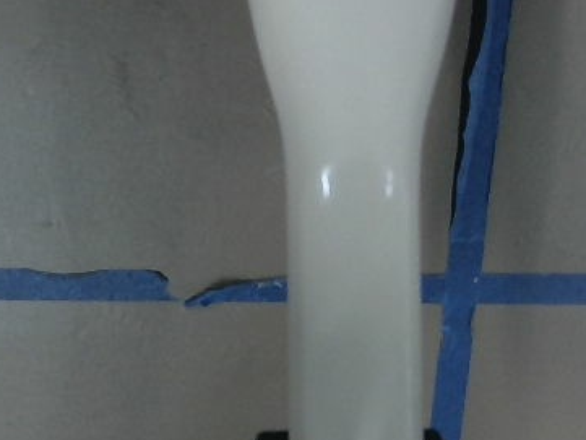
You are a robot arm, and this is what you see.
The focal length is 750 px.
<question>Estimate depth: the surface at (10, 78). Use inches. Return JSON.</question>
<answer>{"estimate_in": 7}</answer>
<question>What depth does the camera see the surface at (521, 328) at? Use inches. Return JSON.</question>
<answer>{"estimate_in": 9}</answer>
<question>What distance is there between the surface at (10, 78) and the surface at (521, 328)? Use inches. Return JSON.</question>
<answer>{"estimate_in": 6}</answer>
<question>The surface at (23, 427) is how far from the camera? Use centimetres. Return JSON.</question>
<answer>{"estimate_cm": 23}</answer>
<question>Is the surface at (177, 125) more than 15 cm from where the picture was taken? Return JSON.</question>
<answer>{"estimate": true}</answer>
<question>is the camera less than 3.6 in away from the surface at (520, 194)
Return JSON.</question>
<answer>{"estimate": false}</answer>
